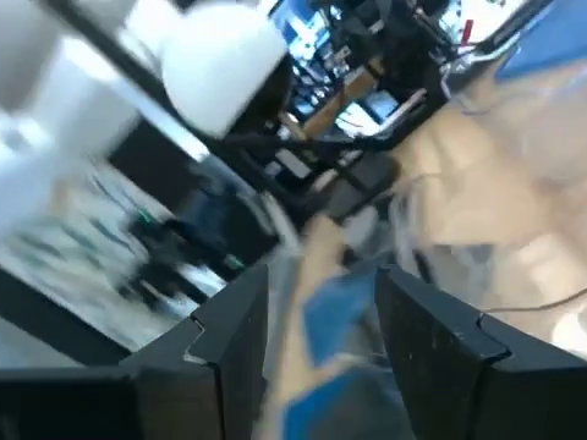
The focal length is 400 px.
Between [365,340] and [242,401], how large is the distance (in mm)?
347

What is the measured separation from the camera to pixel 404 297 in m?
0.091

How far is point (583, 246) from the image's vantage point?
28.5 cm

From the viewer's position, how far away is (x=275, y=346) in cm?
55.8

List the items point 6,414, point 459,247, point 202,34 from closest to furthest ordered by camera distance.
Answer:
1. point 6,414
2. point 459,247
3. point 202,34

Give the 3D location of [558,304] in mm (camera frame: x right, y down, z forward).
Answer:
(181, 58, 270)

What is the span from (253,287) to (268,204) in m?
0.718

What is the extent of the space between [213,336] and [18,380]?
0.034 m

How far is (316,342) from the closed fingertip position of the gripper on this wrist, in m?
0.388

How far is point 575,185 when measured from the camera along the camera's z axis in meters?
0.330

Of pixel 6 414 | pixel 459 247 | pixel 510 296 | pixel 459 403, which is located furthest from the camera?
pixel 459 247

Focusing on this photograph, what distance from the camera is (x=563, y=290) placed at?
0.901ft

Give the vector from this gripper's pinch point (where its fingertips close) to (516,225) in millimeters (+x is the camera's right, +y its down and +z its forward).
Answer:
(189, -14, 244)

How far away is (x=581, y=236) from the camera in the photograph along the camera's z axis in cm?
29.2

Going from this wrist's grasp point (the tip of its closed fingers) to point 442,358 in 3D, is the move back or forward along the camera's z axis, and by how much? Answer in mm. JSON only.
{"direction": "back", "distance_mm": 34}

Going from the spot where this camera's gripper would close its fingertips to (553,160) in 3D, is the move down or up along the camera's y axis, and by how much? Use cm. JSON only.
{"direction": "up", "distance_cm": 7.5}

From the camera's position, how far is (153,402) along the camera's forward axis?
3.5 cm

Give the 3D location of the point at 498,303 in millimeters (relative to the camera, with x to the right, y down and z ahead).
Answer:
(161, 66, 311)

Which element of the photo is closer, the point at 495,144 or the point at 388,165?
the point at 495,144

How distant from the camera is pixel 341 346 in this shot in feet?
1.397

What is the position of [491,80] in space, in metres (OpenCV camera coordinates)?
(0.296, -0.210, 0.593)

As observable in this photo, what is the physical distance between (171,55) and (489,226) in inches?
19.80

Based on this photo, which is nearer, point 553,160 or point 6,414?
point 6,414

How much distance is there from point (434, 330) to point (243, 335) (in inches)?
1.45

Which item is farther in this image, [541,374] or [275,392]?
[275,392]

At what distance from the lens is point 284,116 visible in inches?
25.39

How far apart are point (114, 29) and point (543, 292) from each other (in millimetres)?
755
